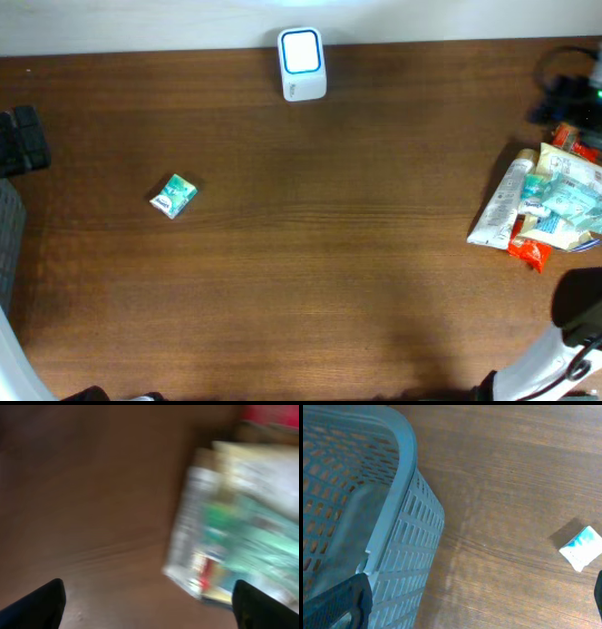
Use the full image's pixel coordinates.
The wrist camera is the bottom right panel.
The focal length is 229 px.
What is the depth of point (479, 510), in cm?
50.2
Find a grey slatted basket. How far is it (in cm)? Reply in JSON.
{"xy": [329, 482], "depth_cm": 46.0}
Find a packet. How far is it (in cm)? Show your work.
Pixel: (583, 546)
Edges: (568, 561), (599, 534)
Size in the image = √((599 - 568)² + (561 - 534)²) = 41 px
Actual size ≈ 7.6 cm
Distance from the camera = focal length × actual size / size in the image = 229 × 7.6 / 41 = 42.4 cm
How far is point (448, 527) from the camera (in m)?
0.50
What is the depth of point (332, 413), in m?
0.28
